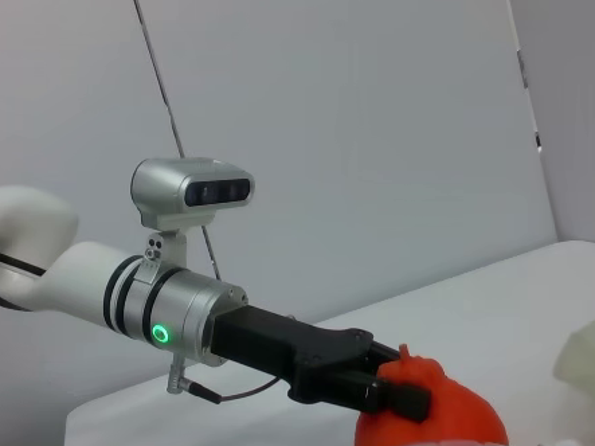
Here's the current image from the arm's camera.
Question: How far back from the lens is the orange at (446,421)?
Answer: ~45.6cm.

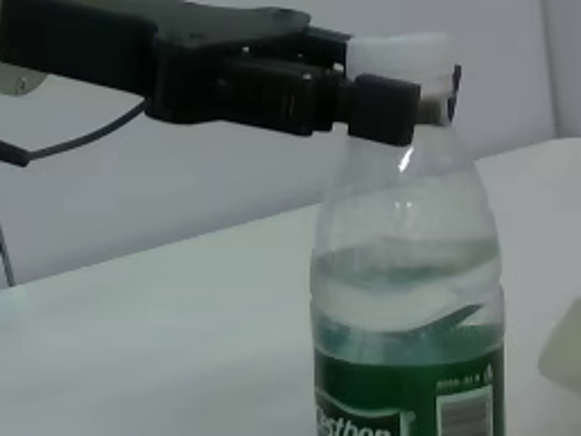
Question: How far back from the lens is the spot at pixel (380,152)?
Answer: ~39.5cm.

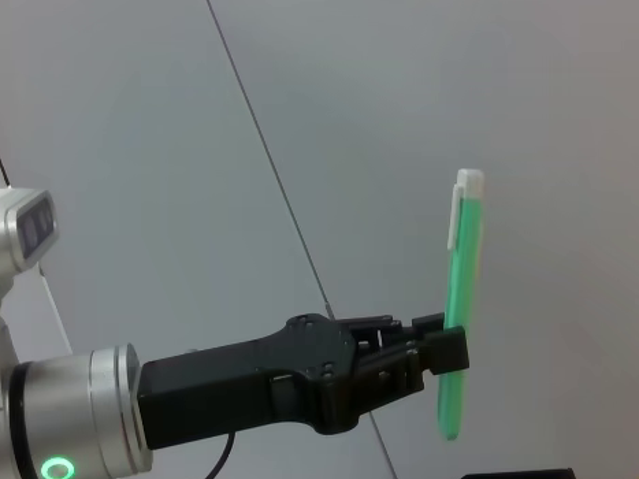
Question: How far back from the lens is the spot at pixel (593,36)?
Answer: ~58.3cm.

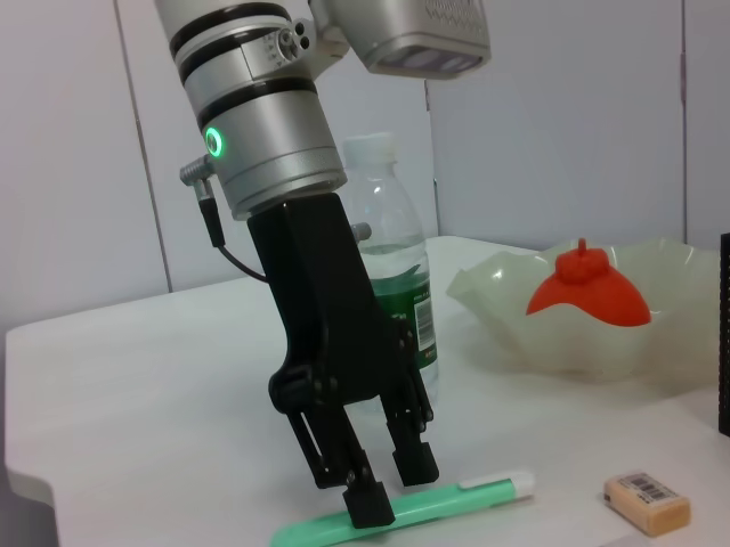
Question: How far back from the lens is the spot at pixel (436,307)?
Answer: ~67.0cm.

